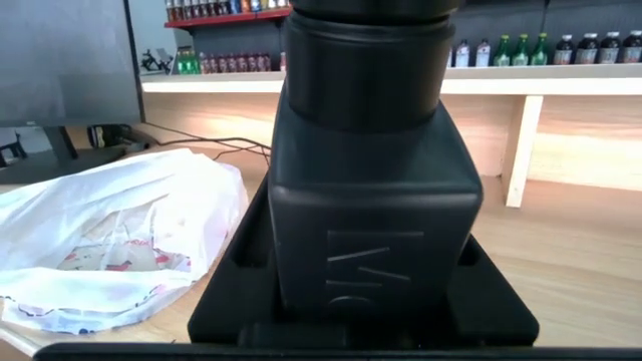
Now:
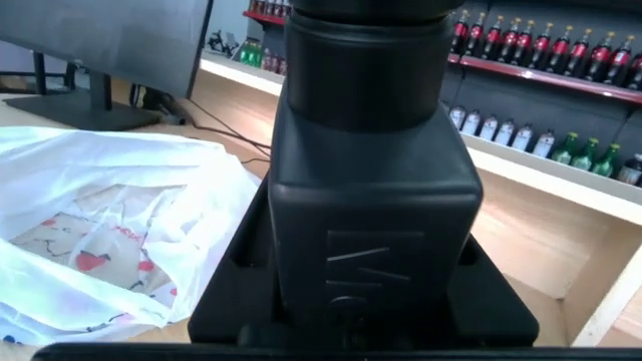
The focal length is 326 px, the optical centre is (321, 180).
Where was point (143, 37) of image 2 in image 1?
[82, 81]
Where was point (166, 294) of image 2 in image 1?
[184, 266]
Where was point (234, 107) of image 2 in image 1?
[189, 116]
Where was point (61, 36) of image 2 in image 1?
[5, 106]
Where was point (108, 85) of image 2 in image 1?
[66, 136]
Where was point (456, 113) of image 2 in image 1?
hidden
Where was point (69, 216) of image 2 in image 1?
[84, 247]
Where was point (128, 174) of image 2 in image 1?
[119, 201]
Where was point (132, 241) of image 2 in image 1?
[144, 246]
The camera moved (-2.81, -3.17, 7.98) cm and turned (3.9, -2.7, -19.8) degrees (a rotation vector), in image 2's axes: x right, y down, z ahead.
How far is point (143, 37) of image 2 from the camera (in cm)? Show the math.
Same point in image 1: (82, 81)
Lens distortion: small
With the camera's turn undone = (82, 81) rotated by (-3.9, 2.7, 19.8) degrees = (151, 39)
Disparity in x = 151 - 143 = 8 px, too small to triangulate
Estimated depth ~ 63.3 cm
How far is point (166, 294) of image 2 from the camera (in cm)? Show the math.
Same point in image 1: (184, 266)
Lens distortion: small
With the camera's turn undone = (184, 266) rotated by (-3.9, 2.7, 19.8) degrees = (175, 239)
Disparity in y = 239 - 294 = -55 px
Pixels from centre = 239 - 180 = 59 px
Depth = (focal length * move down - pixels from centre * move ahead) / disparity = (326 * (-3.17) - 59 * 7.98) / (-55) = (-1033.42 - 470.82) / (-55) = -1504.24 / (-55) = 27.3 cm
